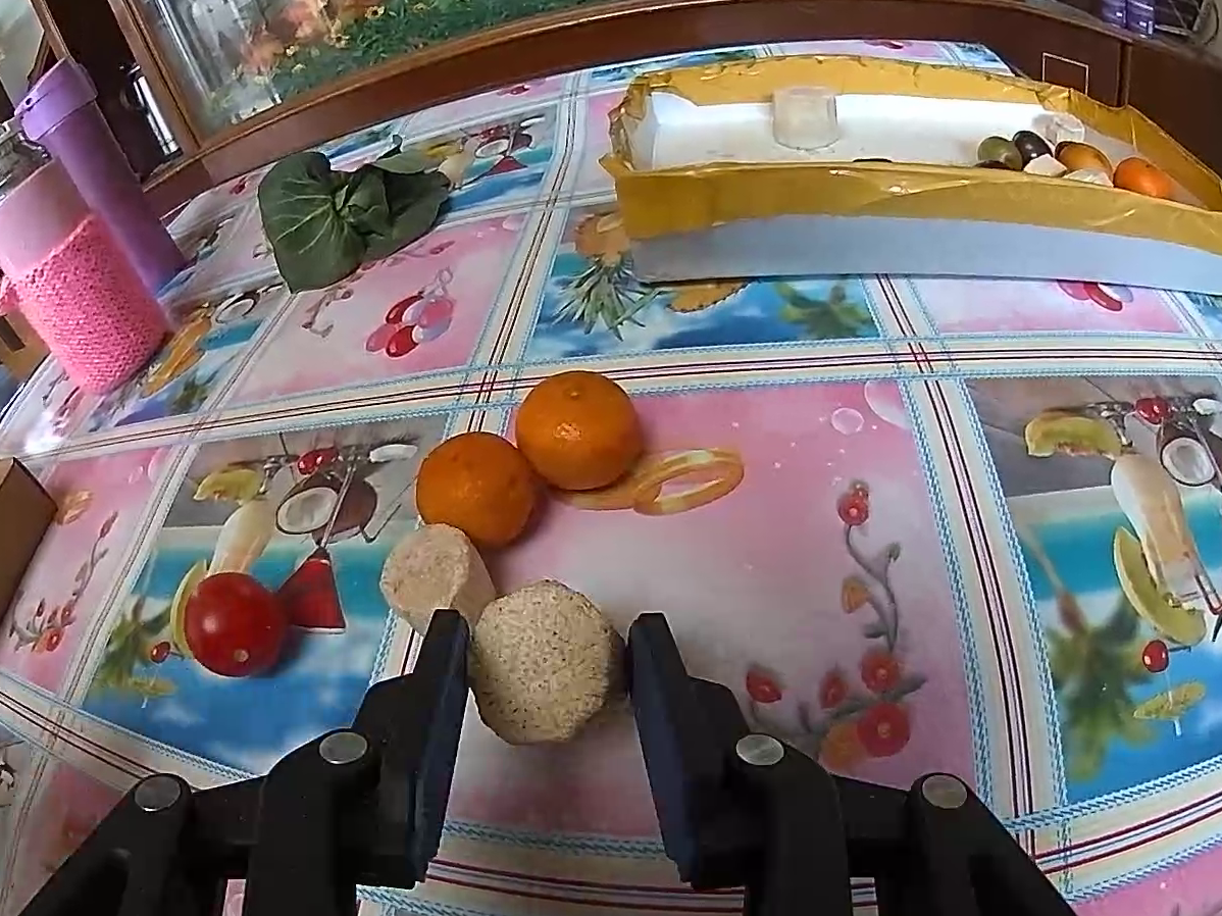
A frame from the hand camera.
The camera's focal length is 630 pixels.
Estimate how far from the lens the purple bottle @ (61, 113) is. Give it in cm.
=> 31.3 centimeters
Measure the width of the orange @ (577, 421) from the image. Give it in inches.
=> 1.2 inches
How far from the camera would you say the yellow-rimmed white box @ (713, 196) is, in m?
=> 0.190 meters
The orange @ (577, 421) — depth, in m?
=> 0.159 meters
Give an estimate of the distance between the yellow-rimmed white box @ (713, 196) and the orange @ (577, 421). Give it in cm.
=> 9.7 centimeters
